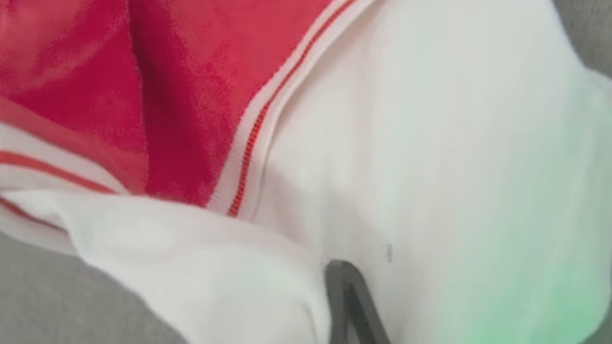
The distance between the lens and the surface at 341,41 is 15.9 cm.
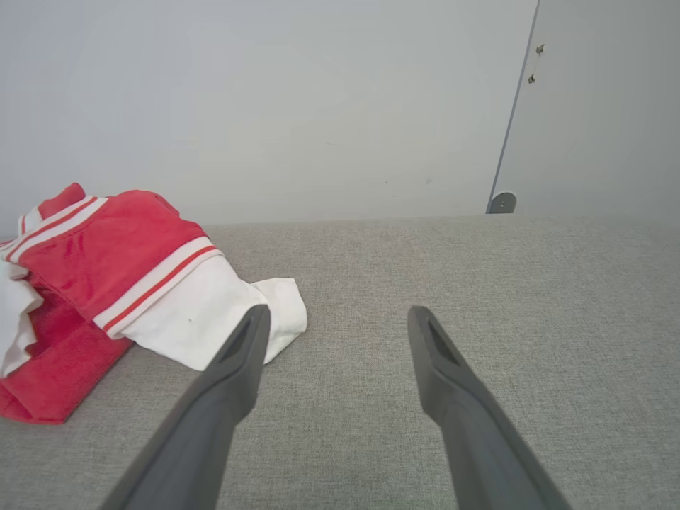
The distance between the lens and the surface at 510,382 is 21.3 cm.
